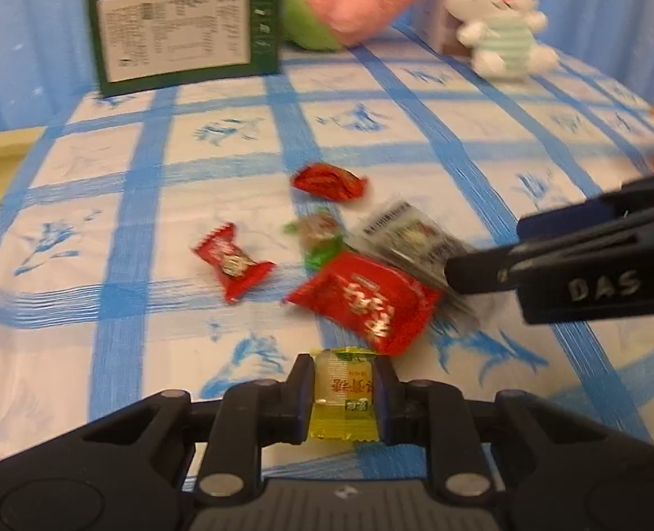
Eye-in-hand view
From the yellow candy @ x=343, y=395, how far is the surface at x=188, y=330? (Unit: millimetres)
approximately 98 millimetres
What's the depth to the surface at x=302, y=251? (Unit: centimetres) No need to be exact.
approximately 23 centimetres
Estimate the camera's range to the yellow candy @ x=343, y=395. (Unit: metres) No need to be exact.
approximately 0.13 metres
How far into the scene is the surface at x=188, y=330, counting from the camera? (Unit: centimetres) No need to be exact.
approximately 20 centimetres
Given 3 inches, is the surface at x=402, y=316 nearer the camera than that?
no
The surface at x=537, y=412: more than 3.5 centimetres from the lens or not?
yes
